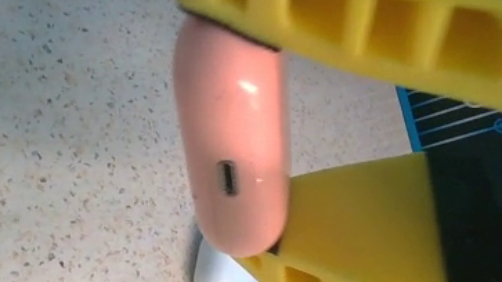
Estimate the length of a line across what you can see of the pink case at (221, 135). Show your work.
True size ≈ 2.1 cm
Edges: (183, 139), (288, 130)
Size in pixels = √((288 − 183)² + (139 − 130)²) = 105 px
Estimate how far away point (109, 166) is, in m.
0.253
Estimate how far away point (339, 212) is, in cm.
14.2
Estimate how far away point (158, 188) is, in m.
0.275
